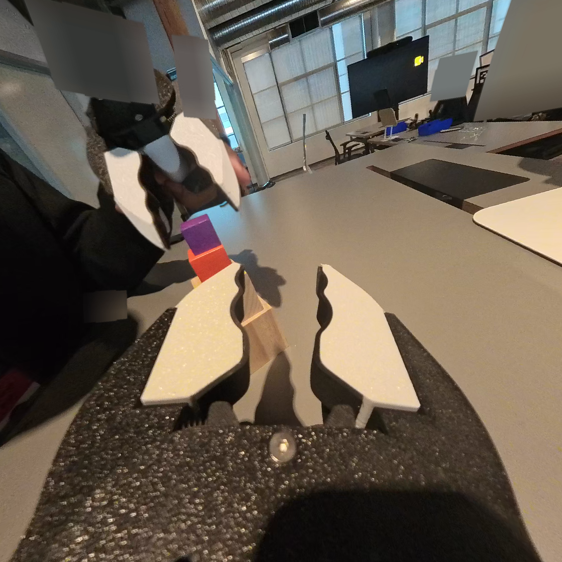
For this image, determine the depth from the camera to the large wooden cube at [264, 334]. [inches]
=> 8.0 in.
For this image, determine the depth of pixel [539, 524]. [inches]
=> 4.0 in.
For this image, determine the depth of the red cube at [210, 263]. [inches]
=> 6.5 in.
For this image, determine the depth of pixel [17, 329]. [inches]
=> 10.7 in.
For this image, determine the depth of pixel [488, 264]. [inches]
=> 9.1 in.
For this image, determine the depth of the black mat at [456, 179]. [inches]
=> 16.4 in.
